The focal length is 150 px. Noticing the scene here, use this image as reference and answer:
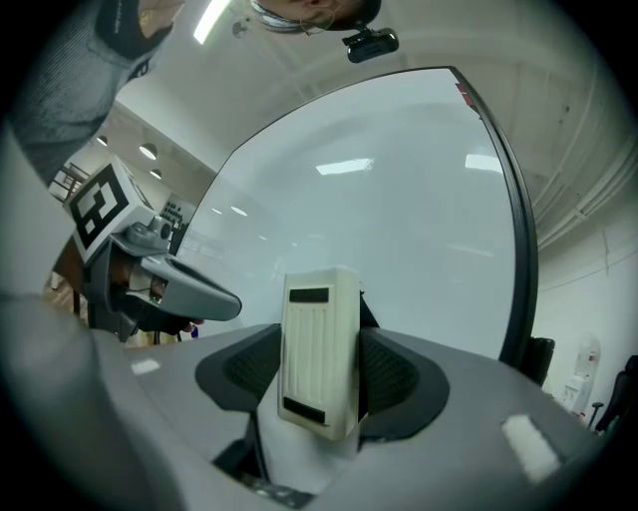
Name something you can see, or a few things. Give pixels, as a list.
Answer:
- eraser (319, 349)

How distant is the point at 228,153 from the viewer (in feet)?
7.792

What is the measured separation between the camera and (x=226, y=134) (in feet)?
7.184

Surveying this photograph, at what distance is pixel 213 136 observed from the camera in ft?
6.667

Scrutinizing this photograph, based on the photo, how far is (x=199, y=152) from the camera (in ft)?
6.395
